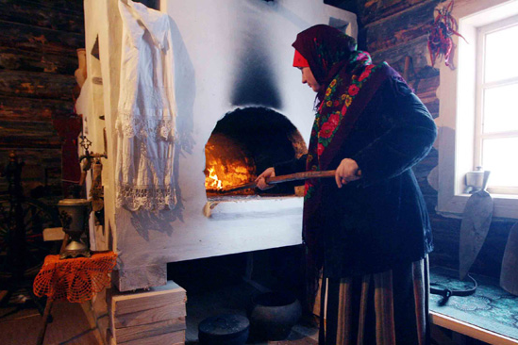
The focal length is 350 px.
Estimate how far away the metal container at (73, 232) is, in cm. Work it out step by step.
Endpoints: (74, 198), (74, 257)
True size ≈ 33.4 cm
Size in the image = 257 - 198 = 59 px
Depth = focal length × true size / size in the image = 350 × 33.4 / 59 = 198.1 cm
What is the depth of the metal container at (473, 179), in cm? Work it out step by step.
Endpoints: (475, 167), (475, 191)
True size ≈ 15.9 cm
Size in the image = 191 - 167 = 24 px
Depth = focal length × true size / size in the image = 350 × 15.9 / 24 = 231.9 cm
